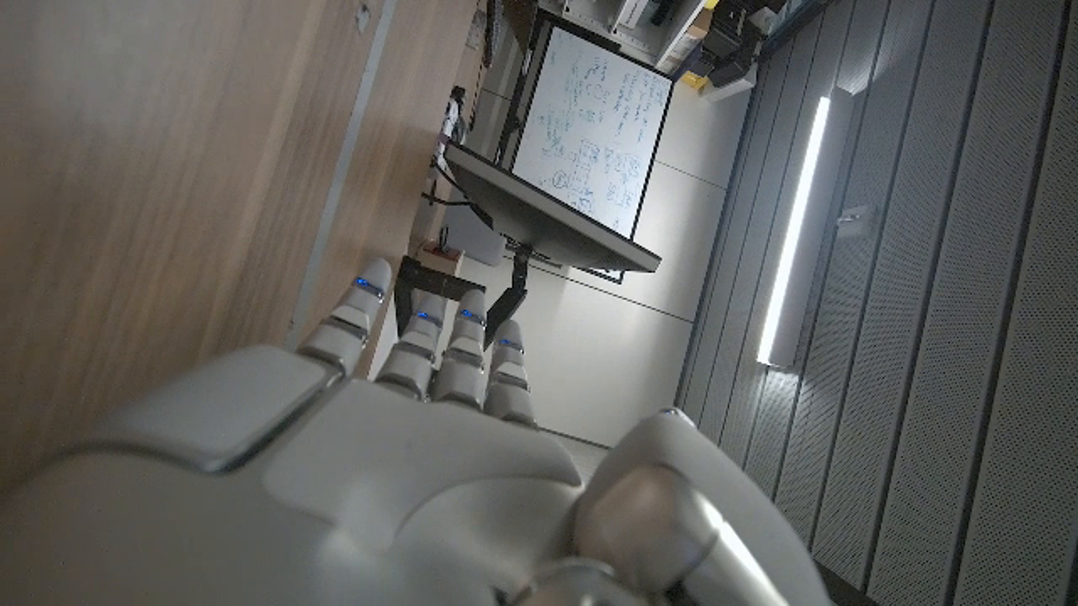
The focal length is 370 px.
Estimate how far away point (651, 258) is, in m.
0.593
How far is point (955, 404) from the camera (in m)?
1.120
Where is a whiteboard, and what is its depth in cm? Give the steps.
Position in the image: (597, 111)
Edge pixels: (527, 114), (653, 149)
Size in the image = √((653 − 527)² + (149 − 114)²) = 131 px
Real size ≈ 75.9 cm
Depth = focal length × real size / size in the image = 370 × 75.9 / 131 = 214.4 cm
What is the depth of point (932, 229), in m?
1.300
